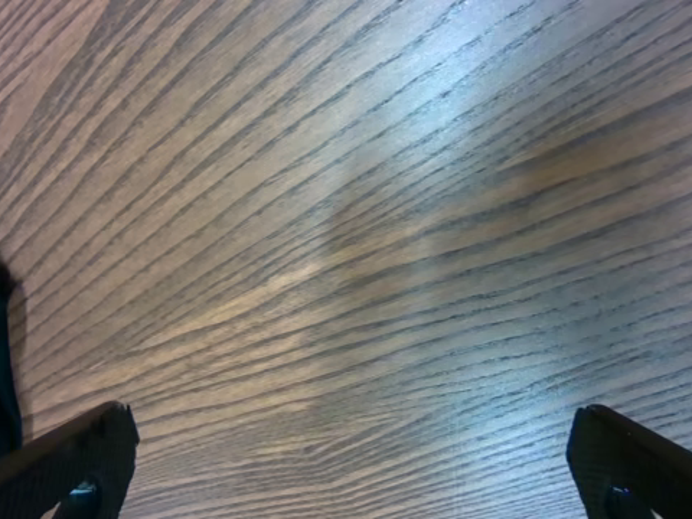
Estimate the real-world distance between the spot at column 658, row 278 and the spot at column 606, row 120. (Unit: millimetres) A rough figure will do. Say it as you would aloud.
fifty-one millimetres
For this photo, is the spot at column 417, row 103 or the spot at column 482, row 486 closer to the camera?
the spot at column 417, row 103
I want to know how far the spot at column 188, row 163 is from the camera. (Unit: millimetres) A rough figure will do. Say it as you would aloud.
one hundred eighty-one millimetres
